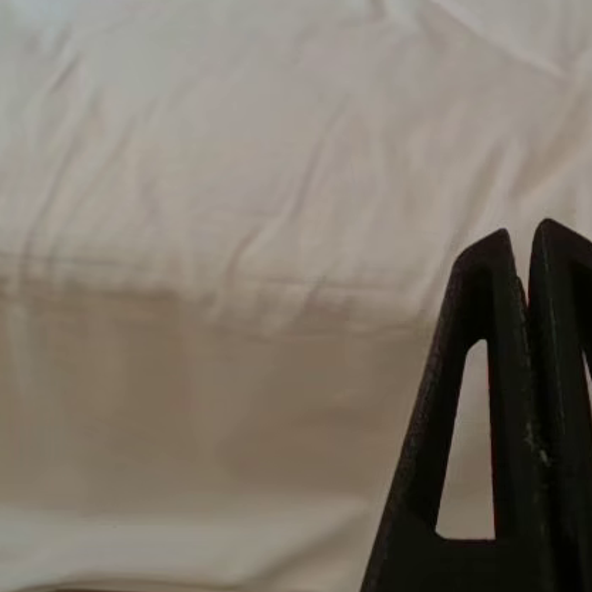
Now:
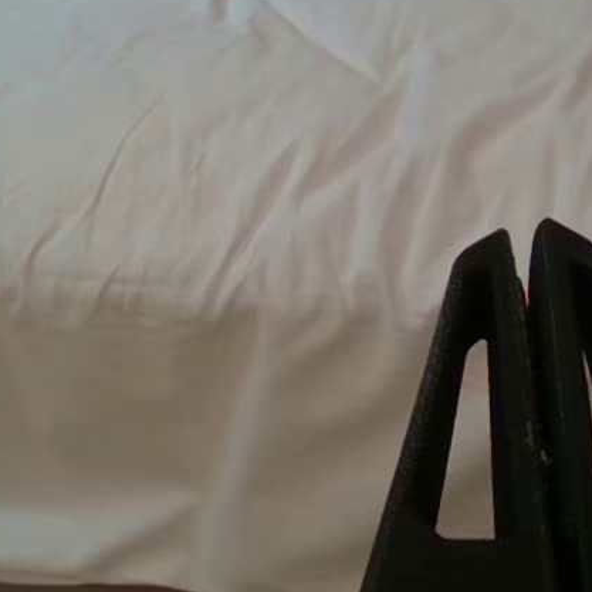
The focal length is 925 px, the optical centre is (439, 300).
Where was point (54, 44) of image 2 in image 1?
[219, 42]
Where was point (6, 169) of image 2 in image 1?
[197, 170]
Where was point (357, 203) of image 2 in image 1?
[575, 203]
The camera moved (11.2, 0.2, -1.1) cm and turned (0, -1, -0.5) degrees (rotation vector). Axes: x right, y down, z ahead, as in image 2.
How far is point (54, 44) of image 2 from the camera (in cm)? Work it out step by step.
Same point in image 1: (219, 42)
Lens distortion: small
With the camera's turn undone = (219, 42) rotated by (0, 1, 0.5) degrees = (238, 41)
Shift in x = 238 - 54 = 184 px
Pixels from centre = 238 - 439 = -201 px
Depth = (focal length · move right - pixels from centre · move ahead) / shift = (925 · 11.2 - (-201) · (-1.1)) / 184 = (10360 - 221.1) / 184 = 10138.9 / 184 = 55.1 cm
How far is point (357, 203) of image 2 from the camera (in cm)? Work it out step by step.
Same point in image 1: (575, 203)
Lens distortion: small
With the camera's turn undone = (575, 203) rotated by (0, 1, 0.5) degrees = (592, 204)
Shift in x = 592 - 357 = 235 px
Pixels from centre = 592 - 439 = 153 px
Depth = (focal length · move right - pixels from centre · move ahead) / shift = (925 · 11.2 - 153 · (-1.1)) / 235 = (10360 - (-168.3)) / 235 = 10528.3 / 235 = 44.8 cm
